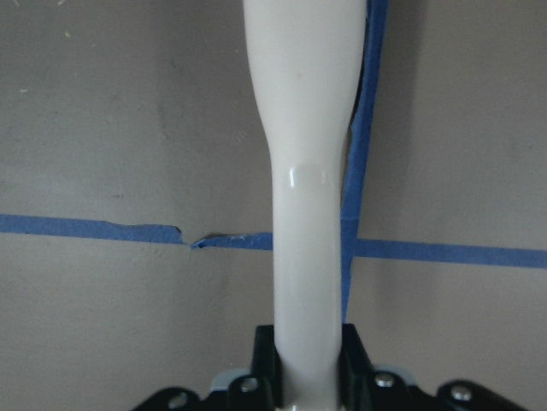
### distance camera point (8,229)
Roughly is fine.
0.20 m

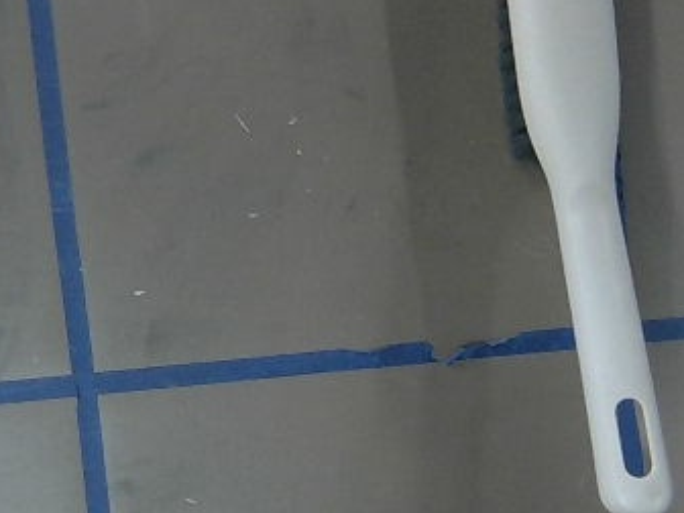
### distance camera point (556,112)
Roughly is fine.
0.36 m

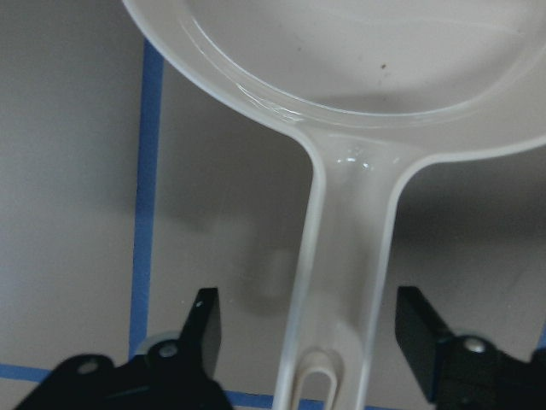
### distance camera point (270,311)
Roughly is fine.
0.23 m

